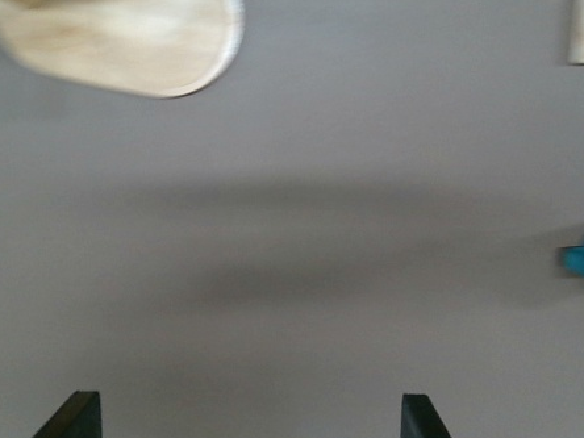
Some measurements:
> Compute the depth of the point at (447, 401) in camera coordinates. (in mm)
~568 millimeters.
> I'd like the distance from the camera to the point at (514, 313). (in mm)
~547 millimeters.
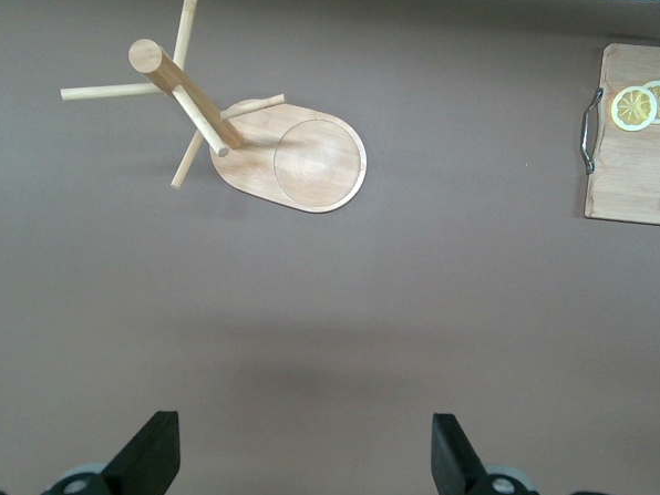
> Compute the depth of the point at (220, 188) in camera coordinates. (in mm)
~609 millimeters.
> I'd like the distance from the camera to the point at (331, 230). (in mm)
~609 millimeters.
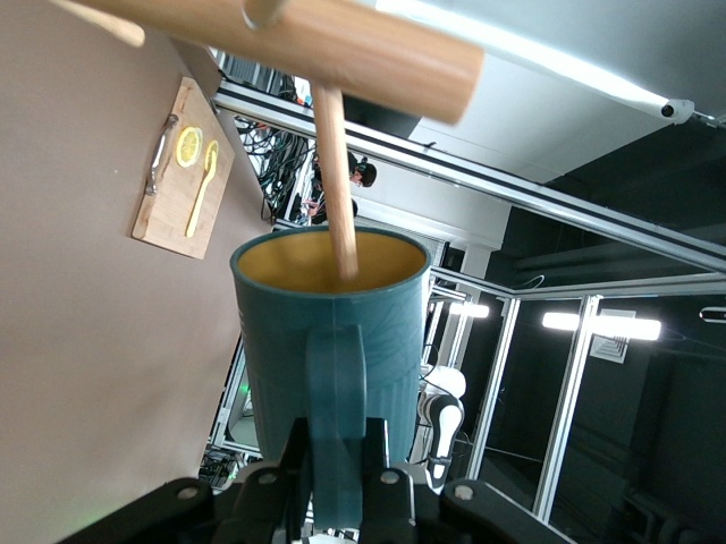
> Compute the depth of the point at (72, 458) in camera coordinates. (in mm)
~612 millimeters.
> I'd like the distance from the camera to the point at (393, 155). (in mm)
~760 millimeters.
